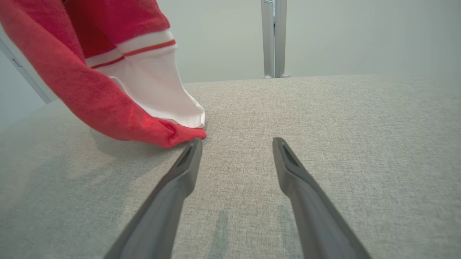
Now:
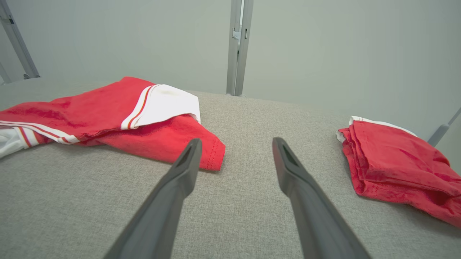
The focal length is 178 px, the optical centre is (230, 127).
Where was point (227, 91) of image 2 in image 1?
[266, 72]
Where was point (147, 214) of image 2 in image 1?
on the gripper
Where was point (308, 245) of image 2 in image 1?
on the gripper
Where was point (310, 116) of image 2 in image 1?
[417, 94]
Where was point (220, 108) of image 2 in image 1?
[271, 102]
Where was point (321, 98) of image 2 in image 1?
[395, 61]
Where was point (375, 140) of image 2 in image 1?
out of view
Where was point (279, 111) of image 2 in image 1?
[363, 93]
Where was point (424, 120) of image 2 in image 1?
out of view
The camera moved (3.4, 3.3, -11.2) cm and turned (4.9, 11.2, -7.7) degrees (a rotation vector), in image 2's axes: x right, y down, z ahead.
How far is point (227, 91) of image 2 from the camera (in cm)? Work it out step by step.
Match in image 1: (266, 72)
Lens distortion: small
Without the rotation = (266, 72) rotated by (-4.9, -11.2, 7.7) degrees = (236, 92)
Shift in x = 236 − 227 = 9 px, too small to triangulate
Depth ≈ 80.0 cm
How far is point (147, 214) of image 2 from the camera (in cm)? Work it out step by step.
Match in image 1: it moves with the camera, so can't triangulate
Depth ≈ 6.0 cm
